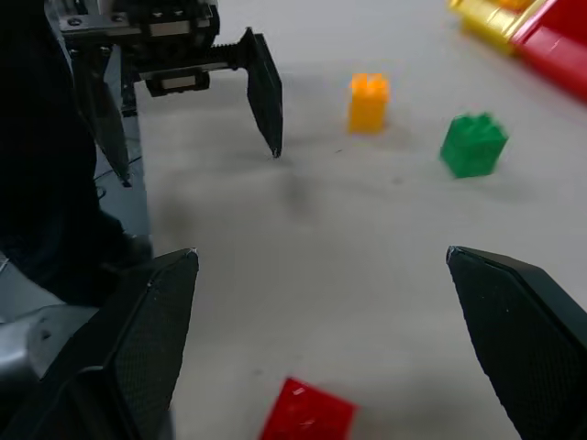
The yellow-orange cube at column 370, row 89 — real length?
Around 4.8 cm long.
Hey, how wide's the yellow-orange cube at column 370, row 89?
3.1 cm or so.
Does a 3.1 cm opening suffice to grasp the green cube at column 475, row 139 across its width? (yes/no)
no
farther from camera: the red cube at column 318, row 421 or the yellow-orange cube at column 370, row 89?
It's the yellow-orange cube.
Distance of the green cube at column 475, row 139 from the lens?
I'd say 26.6 cm.
